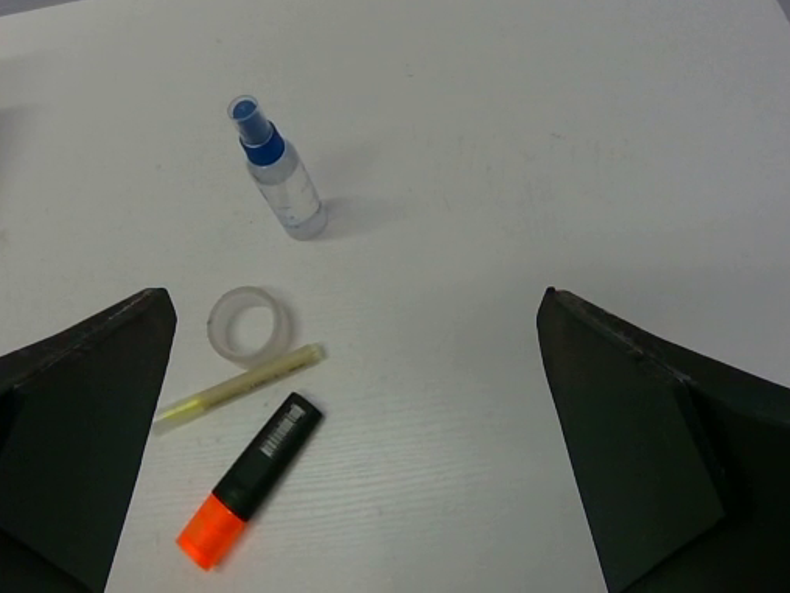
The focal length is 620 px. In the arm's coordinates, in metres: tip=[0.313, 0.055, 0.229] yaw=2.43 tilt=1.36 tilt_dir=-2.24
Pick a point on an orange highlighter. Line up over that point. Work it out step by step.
Orange highlighter: pixel (216, 526)
Where the gripper would land: (431, 446)
Gap right in the image: about -0.119 m
Gap up in the image: about -0.042 m
Image right, in the arm's axes = (cos(yaw), sin(yaw)) = (cos(2.43), sin(2.43)) = (-0.757, 0.653)
Image up, in the arm's axes = (-sin(yaw), cos(yaw)) = (-0.653, -0.757)
Move = gap right * image right + gap up * image up = -0.119 * (-0.757, 0.653) + (-0.042) * (-0.653, -0.757) = (0.118, -0.046) m
Goal = tip + move = (0.313, 0.055) + (0.118, -0.046) = (0.431, 0.009) m
Length of the move = sqrt(0.118^2 + (-0.046)^2) = 0.127 m
Already lined up (within 0.02 m)? 0.127 >= 0.02, so no
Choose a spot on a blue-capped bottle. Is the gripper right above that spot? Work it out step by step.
Blue-capped bottle: pixel (274, 165)
Where the gripper would land: (431, 446)
Gap right in the image: about -0.075 m
Gap up in the image: about 0.142 m
Image right, in the arm's axes = (cos(yaw), sin(yaw)) = (cos(2.43), sin(2.43)) = (-0.757, 0.653)
Image up, in the arm's axes = (-sin(yaw), cos(yaw)) = (-0.653, -0.757)
Move = gap right * image right + gap up * image up = -0.075 * (-0.757, 0.653) + 0.142 * (-0.653, -0.757) = (-0.036, -0.156) m
Goal = tip + move = (0.313, 0.055) + (-0.036, -0.156) = (0.277, -0.101) m
Length of the move = sqrt((-0.036)^2 + (-0.156)^2) = 0.160 m
Lined up (within 0.02 m)? 0.160 >= 0.02, so no
